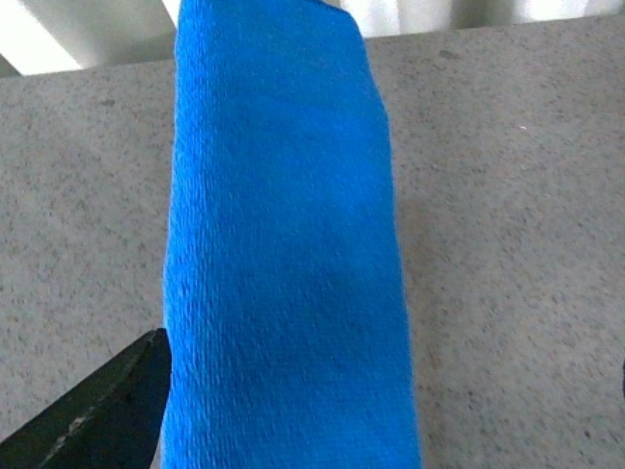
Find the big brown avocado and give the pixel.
No big brown avocado in view, so I can't say.
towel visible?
Yes
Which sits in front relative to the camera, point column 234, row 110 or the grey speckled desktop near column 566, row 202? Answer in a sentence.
From the camera's viewpoint, the closer of point column 234, row 110 and the grey speckled desktop near column 566, row 202 is point column 234, row 110.
